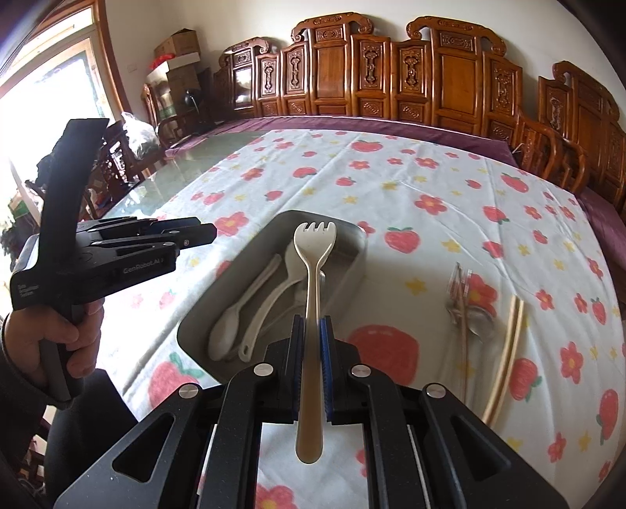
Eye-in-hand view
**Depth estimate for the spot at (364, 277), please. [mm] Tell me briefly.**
About 280 millimetres.

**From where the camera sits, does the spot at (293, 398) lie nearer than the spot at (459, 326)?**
Yes.

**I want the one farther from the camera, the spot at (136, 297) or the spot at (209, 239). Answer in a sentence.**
That would be the spot at (136, 297).

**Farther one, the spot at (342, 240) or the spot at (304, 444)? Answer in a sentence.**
The spot at (342, 240), it's more distant.

